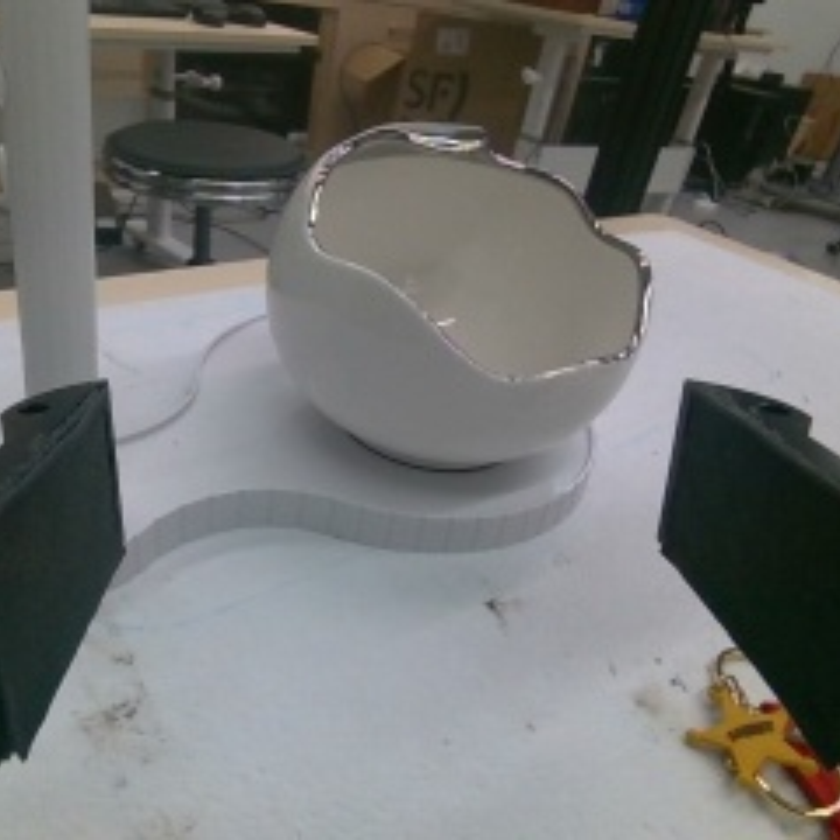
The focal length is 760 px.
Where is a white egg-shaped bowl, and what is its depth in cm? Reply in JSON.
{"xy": [463, 299], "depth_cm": 32.6}
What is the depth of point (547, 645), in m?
0.23
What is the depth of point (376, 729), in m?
0.20
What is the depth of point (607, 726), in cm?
20.9
